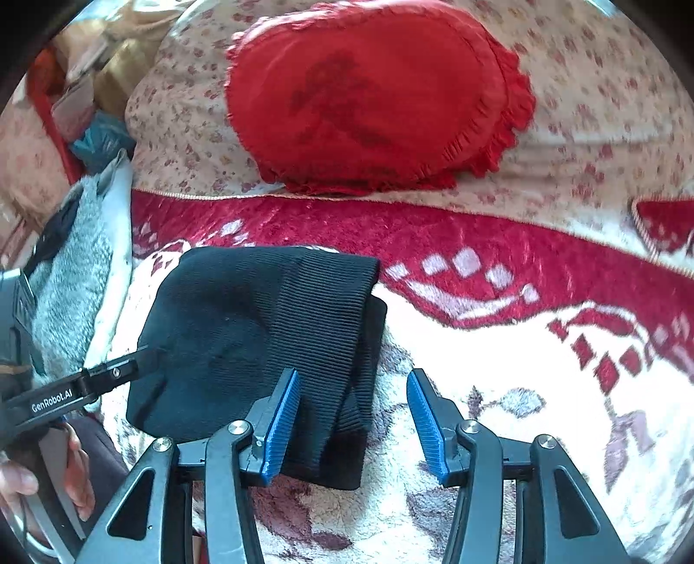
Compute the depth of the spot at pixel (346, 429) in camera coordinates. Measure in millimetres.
123 millimeters

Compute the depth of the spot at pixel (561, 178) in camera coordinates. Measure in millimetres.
279 millimeters

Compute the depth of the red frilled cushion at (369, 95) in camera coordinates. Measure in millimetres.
231 millimeters

